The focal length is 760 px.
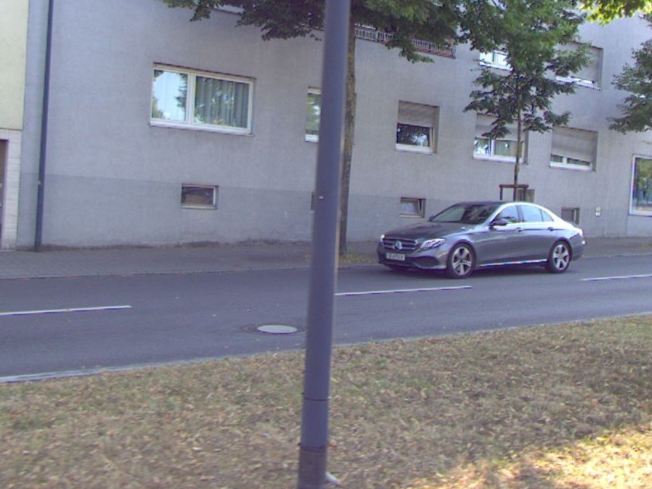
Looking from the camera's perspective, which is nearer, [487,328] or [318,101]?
[318,101]

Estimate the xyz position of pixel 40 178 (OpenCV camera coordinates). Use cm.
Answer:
(-588, -130, 1538)

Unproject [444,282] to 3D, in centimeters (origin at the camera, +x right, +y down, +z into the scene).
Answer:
(192, 58, 1268)

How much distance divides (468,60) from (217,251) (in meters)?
10.7

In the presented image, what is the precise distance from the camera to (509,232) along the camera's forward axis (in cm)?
1533

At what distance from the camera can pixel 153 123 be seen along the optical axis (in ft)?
55.1

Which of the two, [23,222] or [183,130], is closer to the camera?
[23,222]

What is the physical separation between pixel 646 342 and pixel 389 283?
5776 mm

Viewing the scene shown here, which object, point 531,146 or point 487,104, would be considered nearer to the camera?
point 487,104

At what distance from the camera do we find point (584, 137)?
26.6m

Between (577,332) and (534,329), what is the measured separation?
0.39 m

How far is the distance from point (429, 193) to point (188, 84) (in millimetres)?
8123

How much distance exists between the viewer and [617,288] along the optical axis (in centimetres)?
1260

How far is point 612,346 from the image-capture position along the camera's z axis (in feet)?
21.7

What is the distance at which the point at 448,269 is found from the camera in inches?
587

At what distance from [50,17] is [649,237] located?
64.8 feet

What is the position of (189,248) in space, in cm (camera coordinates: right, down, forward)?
(-294, 7, 1631)

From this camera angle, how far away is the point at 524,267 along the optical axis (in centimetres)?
1587

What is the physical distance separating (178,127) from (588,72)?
51.6ft

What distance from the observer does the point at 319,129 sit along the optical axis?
3.52 metres

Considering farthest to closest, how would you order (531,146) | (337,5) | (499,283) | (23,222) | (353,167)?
(531,146) > (353,167) > (23,222) > (499,283) > (337,5)

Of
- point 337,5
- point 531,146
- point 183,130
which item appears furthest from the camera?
point 531,146

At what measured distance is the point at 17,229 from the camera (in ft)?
50.1
